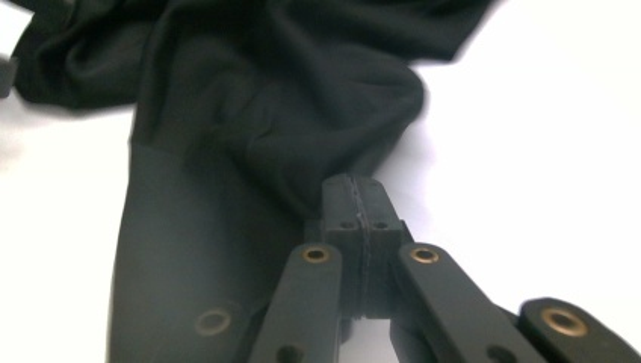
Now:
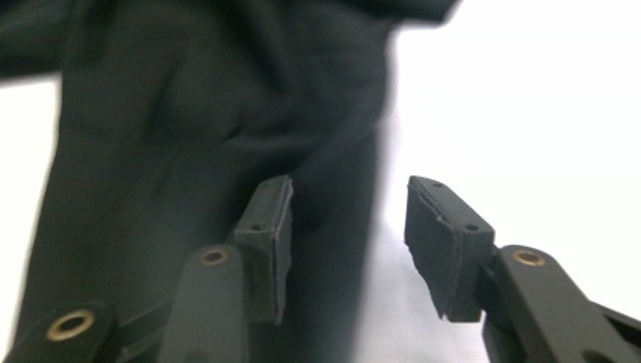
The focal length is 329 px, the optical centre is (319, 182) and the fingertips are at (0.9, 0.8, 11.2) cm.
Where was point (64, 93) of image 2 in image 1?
[138, 119]
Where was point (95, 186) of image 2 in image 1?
[164, 198]
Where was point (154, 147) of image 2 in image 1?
[208, 158]
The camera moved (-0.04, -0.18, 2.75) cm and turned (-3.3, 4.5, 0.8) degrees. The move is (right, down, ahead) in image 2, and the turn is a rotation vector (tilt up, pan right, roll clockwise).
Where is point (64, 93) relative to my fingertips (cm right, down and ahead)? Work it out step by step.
Same point in image 1: (138, 119)
Lens distortion: small
With the camera's turn undone = (138, 119) rotated by (3.3, -4.5, -0.8) degrees = (99, 98)
Parallax in x = 99 - 64 = 35 px
Pixels from centre = 99 - 319 = -220 px
Depth = (focal length * move right - pixels from centre * move ahead) / parallax = (329 * (-0.04) - (-220) * 2.75) / 35 = (-13.16 - (-605)) / 35 = 591.84 / 35 = 16.9 cm
Right of the camera = (x - centre x) * depth / focal length = (64 - 319) * 16.9 / 329 = -13.1 cm
Down from the camera = (y - centre y) * depth / focal length = (93 - 182) * 16.9 / 329 = -4.6 cm
From the fingertips = (right, down, depth) - fingertips = (-13.1, -4.6, 16.9) - (0.9, 0.8, 11.2) = (-14.0, -5.4, 5.7) cm
Would closing now pinch that exact spot? no
